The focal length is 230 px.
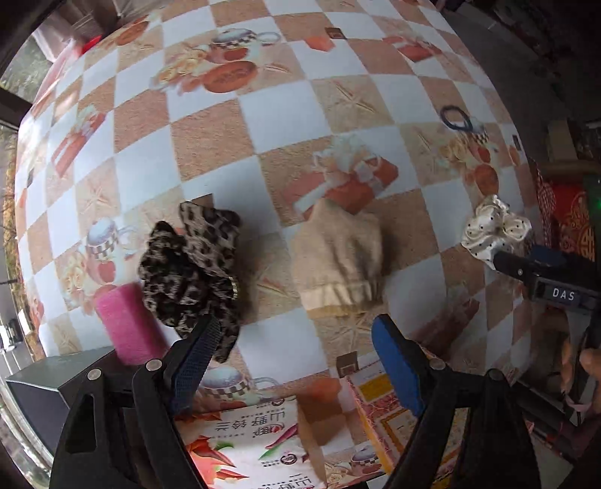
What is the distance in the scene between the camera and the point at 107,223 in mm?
167

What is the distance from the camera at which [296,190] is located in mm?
180

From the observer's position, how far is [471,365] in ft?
0.667

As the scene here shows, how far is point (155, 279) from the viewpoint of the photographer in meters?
0.147

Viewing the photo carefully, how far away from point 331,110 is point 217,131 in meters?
0.104

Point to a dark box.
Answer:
(45, 391)

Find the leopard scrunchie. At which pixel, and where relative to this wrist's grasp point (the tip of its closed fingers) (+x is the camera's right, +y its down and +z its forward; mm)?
[191,271], offset (-73, -24, 21)

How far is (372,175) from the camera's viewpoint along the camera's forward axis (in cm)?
18.4

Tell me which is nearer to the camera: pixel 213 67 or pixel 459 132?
pixel 213 67

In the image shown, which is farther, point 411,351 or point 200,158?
point 200,158

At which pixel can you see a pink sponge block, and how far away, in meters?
(125, 323), 0.153 meters

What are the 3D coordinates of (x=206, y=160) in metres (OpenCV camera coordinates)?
(-0.074, -0.081, 0.173)

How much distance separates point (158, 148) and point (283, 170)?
0.394 ft

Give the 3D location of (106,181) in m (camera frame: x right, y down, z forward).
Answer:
(-0.189, -0.075, 0.165)

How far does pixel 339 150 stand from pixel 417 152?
8.2cm

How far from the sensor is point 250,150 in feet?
0.576

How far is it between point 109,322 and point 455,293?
338 millimetres

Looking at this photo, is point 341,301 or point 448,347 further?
point 448,347

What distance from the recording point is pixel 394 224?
0.615 ft

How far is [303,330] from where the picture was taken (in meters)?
0.186
